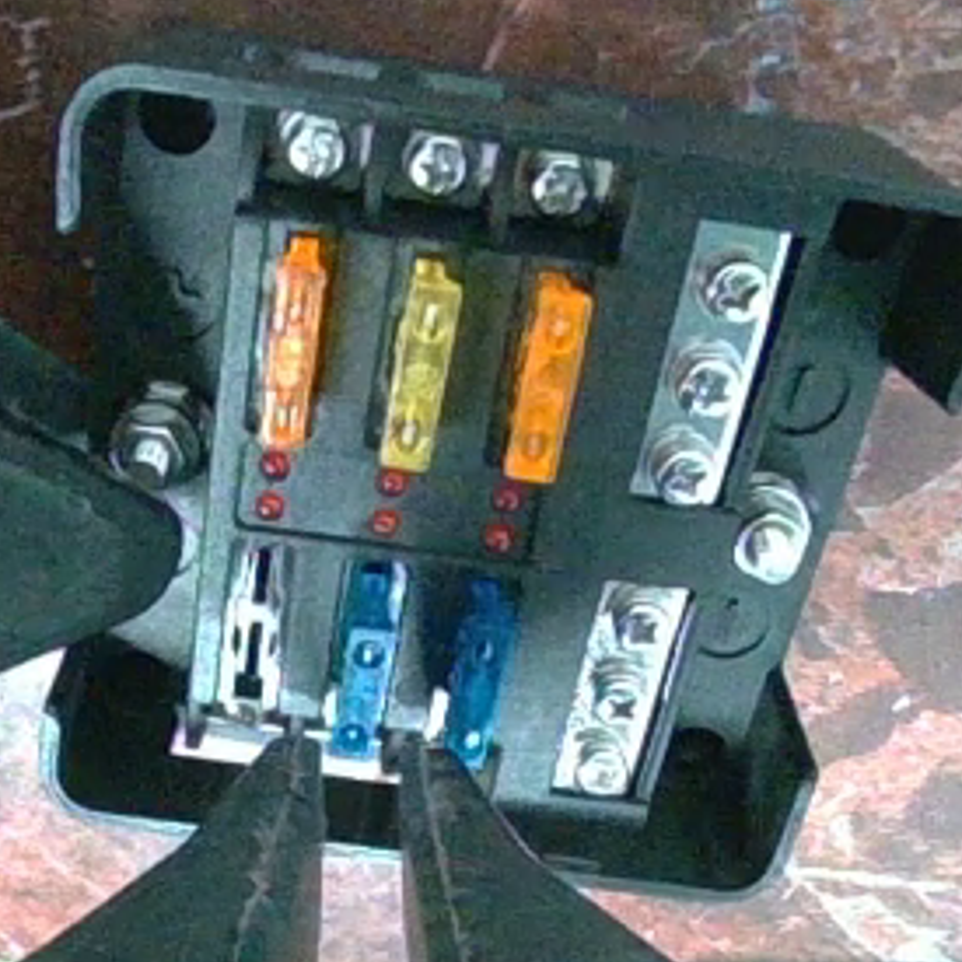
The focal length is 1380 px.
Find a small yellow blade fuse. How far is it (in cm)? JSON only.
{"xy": [435, 292], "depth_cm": 12.8}
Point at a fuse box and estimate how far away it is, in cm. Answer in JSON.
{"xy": [536, 351], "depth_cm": 13.1}
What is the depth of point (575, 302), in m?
0.13
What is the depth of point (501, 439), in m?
0.14
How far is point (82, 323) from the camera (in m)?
0.16
